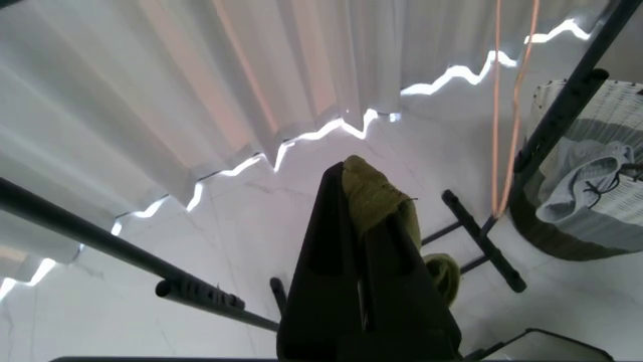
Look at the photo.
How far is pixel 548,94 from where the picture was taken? 35.8 in.
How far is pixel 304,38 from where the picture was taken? 42.3 in.
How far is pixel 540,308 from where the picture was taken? 39.8 in.
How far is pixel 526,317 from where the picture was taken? 39.5 in.
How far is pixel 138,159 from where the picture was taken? 44.1 in.
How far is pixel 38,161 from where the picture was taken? 39.4 in.
